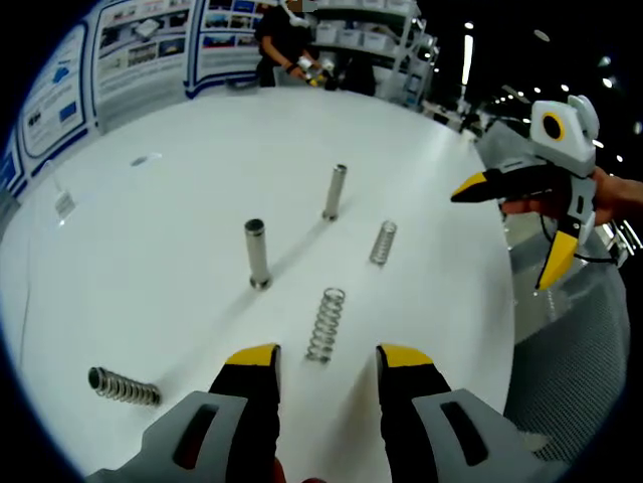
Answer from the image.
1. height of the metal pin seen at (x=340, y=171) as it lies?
5.7 centimeters.
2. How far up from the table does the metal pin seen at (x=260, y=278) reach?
5.7 centimeters.
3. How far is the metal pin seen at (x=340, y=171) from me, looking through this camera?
17.5 centimeters.
